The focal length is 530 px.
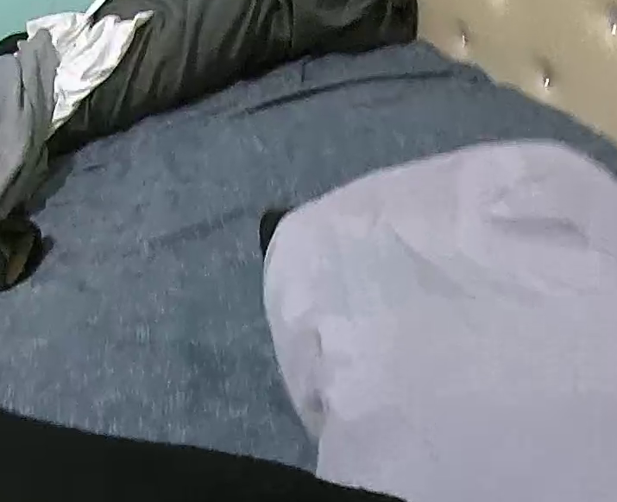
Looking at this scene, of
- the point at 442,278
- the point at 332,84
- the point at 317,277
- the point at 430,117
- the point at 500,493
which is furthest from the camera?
the point at 332,84

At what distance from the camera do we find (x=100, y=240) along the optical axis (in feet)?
1.84

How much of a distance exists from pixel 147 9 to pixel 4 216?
1.319ft

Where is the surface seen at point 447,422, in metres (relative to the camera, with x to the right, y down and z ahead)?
(0.057, 0.070, 0.205)

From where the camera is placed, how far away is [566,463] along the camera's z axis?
0.573 feet

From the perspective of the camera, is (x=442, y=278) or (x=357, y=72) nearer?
(x=442, y=278)

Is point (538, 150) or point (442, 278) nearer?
point (442, 278)

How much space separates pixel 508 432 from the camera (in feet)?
0.63

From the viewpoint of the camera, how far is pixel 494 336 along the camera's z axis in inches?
9.10

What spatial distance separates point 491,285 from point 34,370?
0.38 m

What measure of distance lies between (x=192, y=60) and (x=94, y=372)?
1.847 feet

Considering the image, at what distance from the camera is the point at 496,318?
239mm

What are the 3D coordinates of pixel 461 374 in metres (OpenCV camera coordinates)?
(0.066, 0.053, 0.220)

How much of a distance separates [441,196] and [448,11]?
49.0 centimetres

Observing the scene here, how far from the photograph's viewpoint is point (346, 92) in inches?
27.68

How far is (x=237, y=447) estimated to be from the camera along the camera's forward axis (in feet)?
0.98

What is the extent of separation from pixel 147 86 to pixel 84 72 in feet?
0.37

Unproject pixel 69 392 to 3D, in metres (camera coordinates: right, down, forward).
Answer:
(-0.195, 0.100, 0.385)

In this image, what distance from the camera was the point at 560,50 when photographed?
493 mm

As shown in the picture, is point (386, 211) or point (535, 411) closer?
point (535, 411)

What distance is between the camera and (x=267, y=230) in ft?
1.36

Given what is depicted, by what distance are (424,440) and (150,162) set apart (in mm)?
593

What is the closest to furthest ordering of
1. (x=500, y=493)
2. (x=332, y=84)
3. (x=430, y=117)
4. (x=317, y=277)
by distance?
(x=500, y=493) < (x=317, y=277) < (x=430, y=117) < (x=332, y=84)
